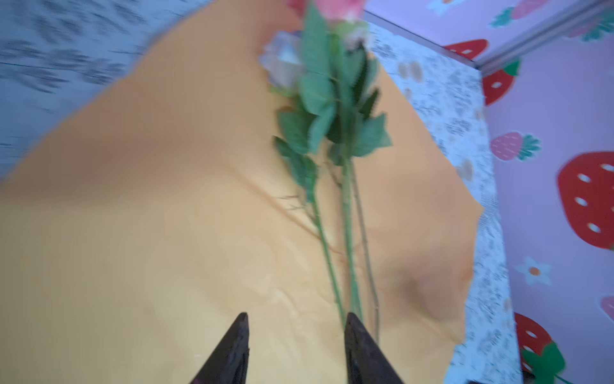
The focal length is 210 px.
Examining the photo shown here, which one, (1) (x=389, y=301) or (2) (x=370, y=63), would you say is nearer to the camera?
(2) (x=370, y=63)

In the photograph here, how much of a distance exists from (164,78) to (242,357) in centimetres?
22.4

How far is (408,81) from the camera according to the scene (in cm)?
37.6

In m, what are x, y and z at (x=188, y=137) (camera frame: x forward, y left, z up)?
(0.203, 0.104, 0.057)

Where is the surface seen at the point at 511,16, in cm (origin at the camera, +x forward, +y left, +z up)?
(41.3, -41.0, 33.1)

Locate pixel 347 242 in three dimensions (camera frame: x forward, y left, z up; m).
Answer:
(0.279, -0.065, -0.051)

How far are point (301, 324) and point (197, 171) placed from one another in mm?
189

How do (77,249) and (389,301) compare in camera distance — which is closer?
(77,249)

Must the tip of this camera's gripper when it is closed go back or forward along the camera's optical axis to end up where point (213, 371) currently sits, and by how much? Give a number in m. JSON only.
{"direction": "back", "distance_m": 0.031}

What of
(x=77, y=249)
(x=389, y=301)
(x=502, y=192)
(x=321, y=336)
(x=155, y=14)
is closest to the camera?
(x=77, y=249)

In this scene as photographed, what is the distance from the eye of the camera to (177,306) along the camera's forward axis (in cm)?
18.8

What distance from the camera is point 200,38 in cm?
21.6

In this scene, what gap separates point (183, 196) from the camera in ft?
0.65

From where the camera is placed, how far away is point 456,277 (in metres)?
0.38

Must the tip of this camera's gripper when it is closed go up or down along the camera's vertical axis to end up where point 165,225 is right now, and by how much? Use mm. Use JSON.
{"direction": "up", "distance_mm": 31}

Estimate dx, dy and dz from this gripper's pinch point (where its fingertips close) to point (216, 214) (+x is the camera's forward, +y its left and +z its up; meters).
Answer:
(0.115, 0.079, 0.039)

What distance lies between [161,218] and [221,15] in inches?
8.12

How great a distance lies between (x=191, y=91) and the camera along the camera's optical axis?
8.17 inches

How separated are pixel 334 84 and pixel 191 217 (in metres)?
0.18

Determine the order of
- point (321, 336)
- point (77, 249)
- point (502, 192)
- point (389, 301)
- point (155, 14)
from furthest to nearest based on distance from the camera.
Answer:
point (502, 192) → point (389, 301) → point (321, 336) → point (155, 14) → point (77, 249)

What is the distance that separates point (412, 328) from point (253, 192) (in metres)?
0.31

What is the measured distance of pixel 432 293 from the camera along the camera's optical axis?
0.35 meters

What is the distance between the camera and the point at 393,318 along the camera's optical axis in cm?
31.0

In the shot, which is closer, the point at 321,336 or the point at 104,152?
the point at 104,152

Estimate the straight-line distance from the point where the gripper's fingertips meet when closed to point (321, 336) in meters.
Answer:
0.19

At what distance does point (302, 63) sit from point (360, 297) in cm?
26.7

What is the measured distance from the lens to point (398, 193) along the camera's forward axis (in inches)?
13.31
